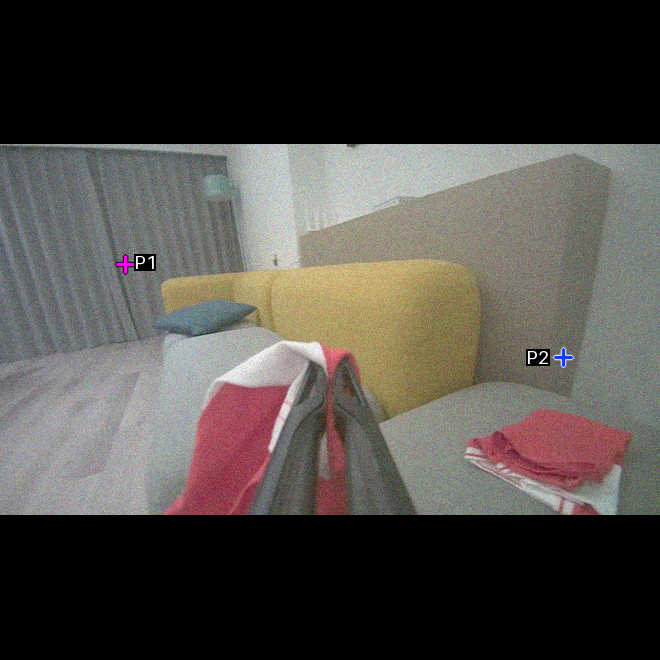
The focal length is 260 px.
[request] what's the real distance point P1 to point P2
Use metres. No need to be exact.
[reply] The estimated distance from point P2 to point P1 is 3.8 m.
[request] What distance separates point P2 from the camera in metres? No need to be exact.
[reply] The depth of point P2 is 0.7 m.
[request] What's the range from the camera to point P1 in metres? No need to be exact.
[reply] From the lens, point P1 is about 2.9 m away.
